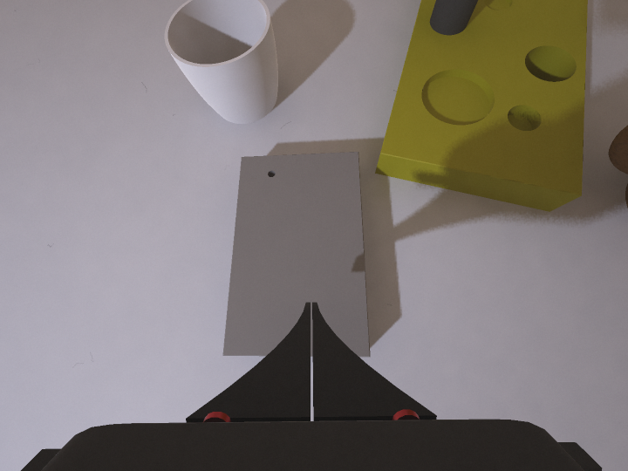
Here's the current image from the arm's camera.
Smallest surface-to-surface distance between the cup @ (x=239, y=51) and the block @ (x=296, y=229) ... 4.0 centimetres
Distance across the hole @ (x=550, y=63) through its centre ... 3.1 centimetres
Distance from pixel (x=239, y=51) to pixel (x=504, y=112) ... 19.7 centimetres
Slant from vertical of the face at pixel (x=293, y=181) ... 90 degrees
